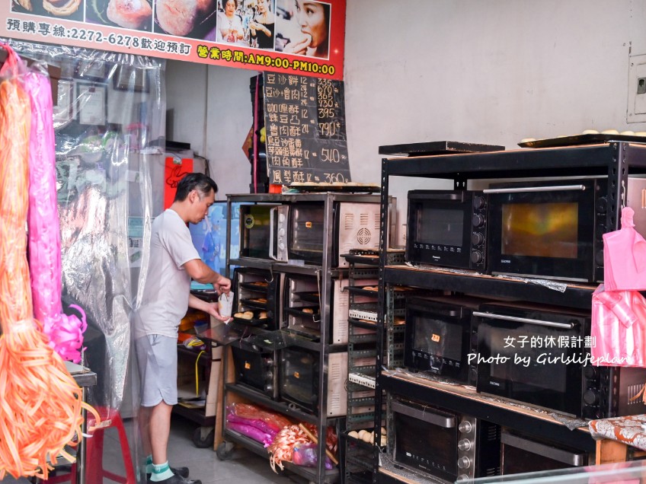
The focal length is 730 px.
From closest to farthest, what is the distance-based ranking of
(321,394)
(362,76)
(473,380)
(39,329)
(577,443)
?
(39,329) < (577,443) < (473,380) < (321,394) < (362,76)

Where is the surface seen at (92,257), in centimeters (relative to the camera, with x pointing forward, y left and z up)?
(371, 117, -8)

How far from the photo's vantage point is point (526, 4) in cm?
374

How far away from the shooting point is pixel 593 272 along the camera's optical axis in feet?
8.49

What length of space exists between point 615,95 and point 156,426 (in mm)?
2918

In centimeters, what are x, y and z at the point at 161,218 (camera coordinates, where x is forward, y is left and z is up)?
(425, 93, 14)

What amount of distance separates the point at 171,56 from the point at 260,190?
173 centimetres

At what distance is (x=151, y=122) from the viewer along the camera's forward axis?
3.85 metres

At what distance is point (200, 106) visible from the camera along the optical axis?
7392 mm

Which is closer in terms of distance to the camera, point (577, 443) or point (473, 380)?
point (577, 443)

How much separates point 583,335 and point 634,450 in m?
0.46

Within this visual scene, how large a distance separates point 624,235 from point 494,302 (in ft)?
2.54

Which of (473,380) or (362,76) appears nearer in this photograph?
(473,380)

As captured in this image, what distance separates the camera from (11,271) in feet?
6.03

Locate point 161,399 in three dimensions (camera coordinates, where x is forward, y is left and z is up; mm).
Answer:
(4071, 898, -877)

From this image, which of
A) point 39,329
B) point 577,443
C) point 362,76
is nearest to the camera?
point 39,329

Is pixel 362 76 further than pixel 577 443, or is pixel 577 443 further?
pixel 362 76

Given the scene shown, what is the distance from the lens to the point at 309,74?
4.71 m

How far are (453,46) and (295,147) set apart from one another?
1.23 m

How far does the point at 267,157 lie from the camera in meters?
4.66

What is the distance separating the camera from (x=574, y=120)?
11.4 ft

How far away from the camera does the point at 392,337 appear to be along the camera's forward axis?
3.61m

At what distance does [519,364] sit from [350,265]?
1.38m
